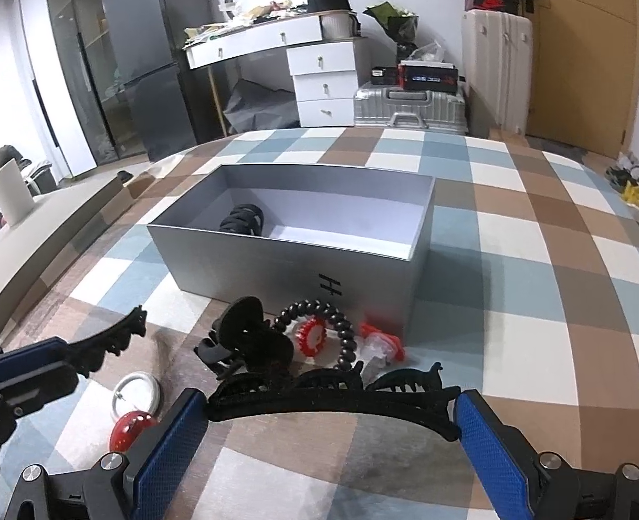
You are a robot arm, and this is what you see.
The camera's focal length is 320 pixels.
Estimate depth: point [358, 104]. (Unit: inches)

50.1

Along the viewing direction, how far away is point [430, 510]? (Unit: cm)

10.6

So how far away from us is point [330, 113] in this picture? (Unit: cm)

158.3

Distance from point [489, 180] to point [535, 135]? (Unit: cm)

188.3

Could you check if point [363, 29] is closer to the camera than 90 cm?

no

